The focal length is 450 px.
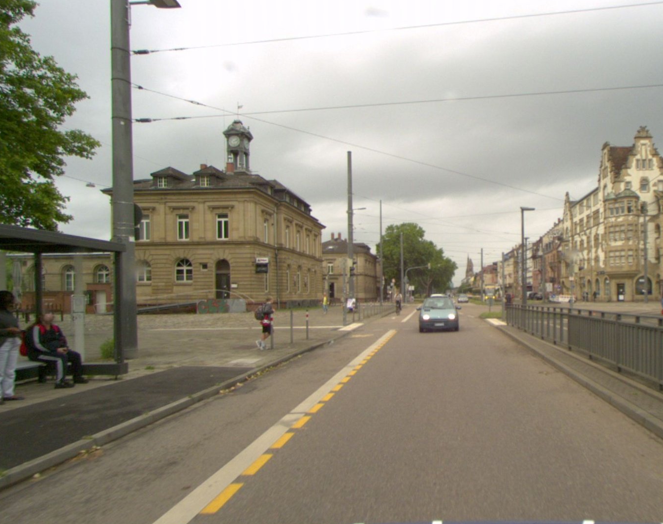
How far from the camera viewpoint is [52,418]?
7.01 meters

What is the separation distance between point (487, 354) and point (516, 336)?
388 cm

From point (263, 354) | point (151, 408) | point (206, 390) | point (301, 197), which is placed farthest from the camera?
point (301, 197)

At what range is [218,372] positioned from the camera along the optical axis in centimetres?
1060

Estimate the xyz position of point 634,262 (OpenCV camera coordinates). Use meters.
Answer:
(42.91, -0.17, 55.77)

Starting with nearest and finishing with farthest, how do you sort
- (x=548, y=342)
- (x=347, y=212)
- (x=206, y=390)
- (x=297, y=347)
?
(x=206, y=390), (x=548, y=342), (x=297, y=347), (x=347, y=212)

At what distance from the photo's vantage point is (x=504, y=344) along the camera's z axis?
1320 cm

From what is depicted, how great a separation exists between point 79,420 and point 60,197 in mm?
18480

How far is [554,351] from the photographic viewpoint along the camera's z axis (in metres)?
10.2

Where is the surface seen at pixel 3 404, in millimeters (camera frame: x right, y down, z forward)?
(-4490, 2074, 7552)

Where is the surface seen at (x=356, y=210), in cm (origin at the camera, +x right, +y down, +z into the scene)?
(247, -426, 3863)

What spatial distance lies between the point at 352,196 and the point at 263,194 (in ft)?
25.3

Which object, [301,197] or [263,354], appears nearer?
[263,354]

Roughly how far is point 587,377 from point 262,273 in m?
35.3

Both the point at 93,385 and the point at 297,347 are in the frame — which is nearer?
the point at 93,385

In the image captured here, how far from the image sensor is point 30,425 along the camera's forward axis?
6.70 m

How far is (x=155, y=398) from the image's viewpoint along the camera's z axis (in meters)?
8.13

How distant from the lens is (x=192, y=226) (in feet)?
136

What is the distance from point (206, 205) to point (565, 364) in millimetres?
36520

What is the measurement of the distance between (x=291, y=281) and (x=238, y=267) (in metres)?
8.06

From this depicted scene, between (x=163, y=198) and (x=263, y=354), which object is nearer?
(x=263, y=354)

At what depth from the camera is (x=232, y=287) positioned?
40.2 m

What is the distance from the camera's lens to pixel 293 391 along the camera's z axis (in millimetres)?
8545
